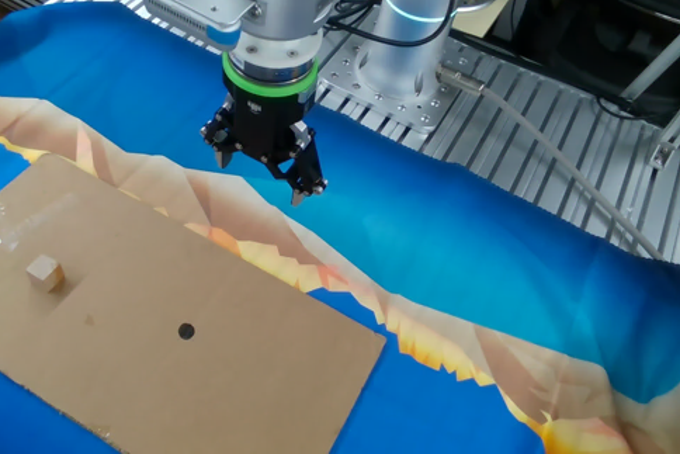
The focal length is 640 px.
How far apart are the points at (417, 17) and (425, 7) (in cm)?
2.2
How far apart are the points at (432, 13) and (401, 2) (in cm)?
5.2
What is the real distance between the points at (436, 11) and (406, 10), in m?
0.046
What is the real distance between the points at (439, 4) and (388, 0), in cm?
8.8
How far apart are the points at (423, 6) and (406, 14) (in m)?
0.032
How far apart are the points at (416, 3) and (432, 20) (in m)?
0.040
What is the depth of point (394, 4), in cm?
102.7
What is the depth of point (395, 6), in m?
1.025
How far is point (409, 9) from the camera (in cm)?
100.9
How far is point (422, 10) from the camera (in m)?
1.003
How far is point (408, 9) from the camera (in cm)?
101.1
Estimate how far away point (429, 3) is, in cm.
99.1
